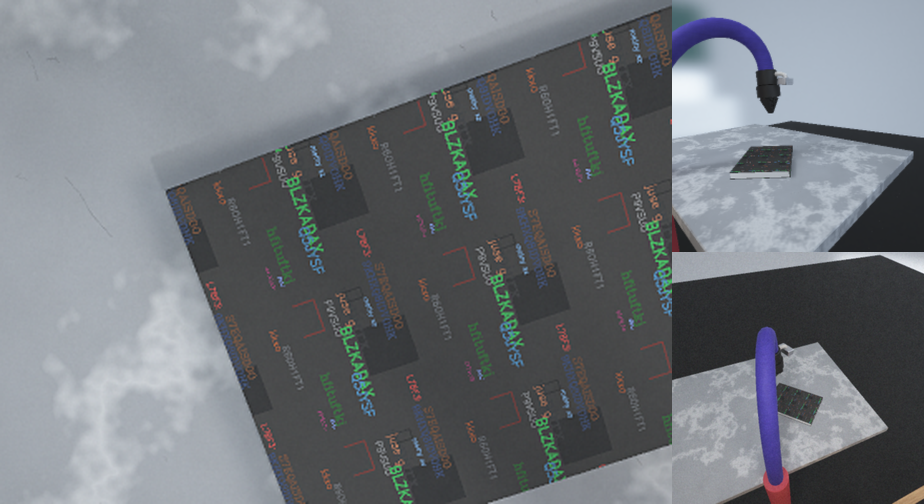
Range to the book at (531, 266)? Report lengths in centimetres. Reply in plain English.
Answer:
Maybe 22.7 cm.
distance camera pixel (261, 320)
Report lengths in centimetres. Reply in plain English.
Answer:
The depth is 22.4 cm.
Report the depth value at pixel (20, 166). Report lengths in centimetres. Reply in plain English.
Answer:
Maybe 23.1 cm.
